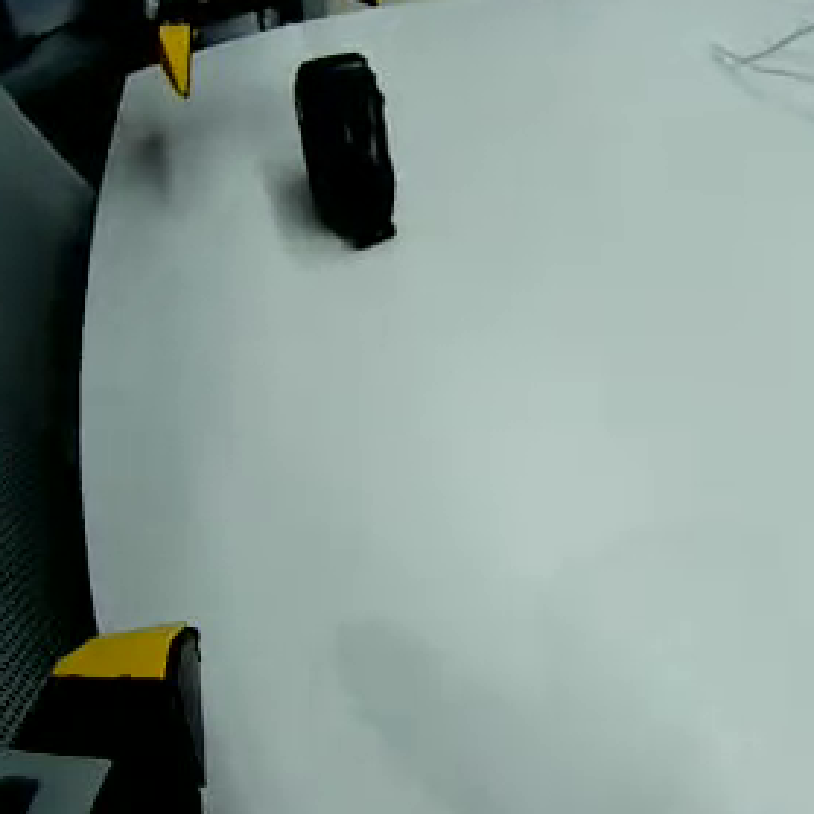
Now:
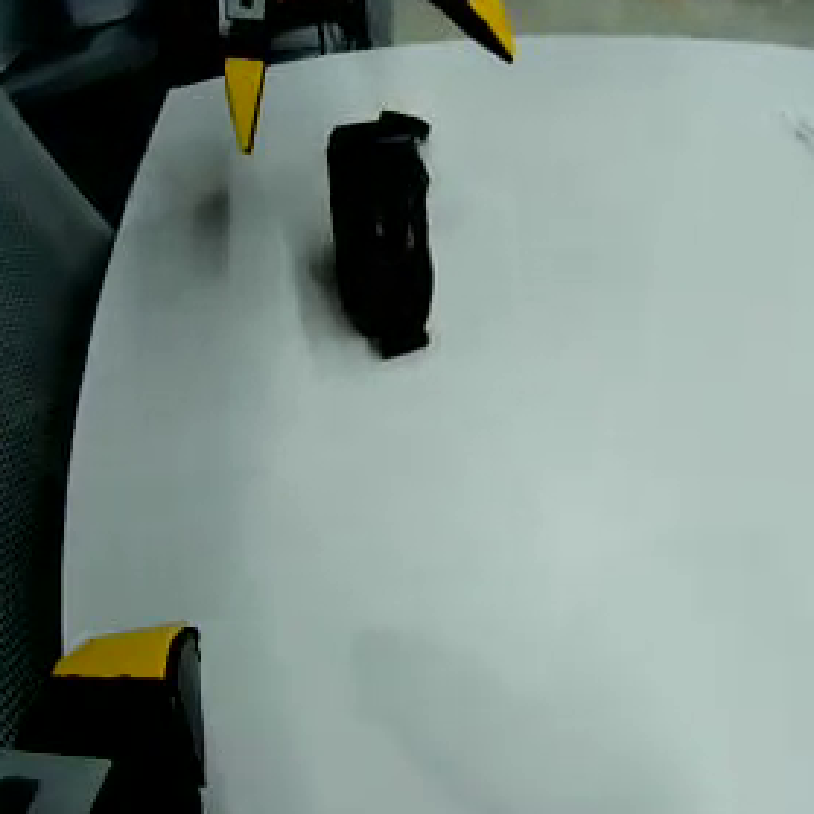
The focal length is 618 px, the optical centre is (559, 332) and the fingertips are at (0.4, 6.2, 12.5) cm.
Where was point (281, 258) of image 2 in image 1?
[256, 184]
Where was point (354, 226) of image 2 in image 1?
[323, 142]
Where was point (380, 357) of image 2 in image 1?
[353, 249]
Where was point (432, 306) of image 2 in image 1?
[395, 206]
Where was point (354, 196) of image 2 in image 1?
[320, 119]
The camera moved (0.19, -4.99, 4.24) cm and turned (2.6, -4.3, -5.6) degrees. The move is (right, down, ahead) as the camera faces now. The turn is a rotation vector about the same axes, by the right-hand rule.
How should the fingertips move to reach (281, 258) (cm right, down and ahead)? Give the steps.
Match in image 1: (256, 184)
Lens distortion: too large to triangulate
Depth by eye ≈ 31.1 cm
Right of the camera ≈ -15.1 cm
Down from the camera ≈ -4.1 cm
From the fingertips = (right, down, depth) - fingertips = (-15.1, -4.1, 31.1) - (0.4, 6.2, 12.5) = (-15.5, -10.3, 18.6) cm
Between the fingers? no
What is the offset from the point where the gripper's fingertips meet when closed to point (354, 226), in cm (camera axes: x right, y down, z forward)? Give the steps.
Match in image 1: (323, 142)
Lens distortion: too large to triangulate
Depth by eye ≈ 27.5 cm
Right of the camera ≈ -9.6 cm
Down from the camera ≈ -5.0 cm
From the fingertips = (right, down, depth) - fingertips = (-9.6, -5.0, 27.5) - (0.4, 6.2, 12.5) = (-10.0, -11.2, 15.0) cm
Between the fingers? no
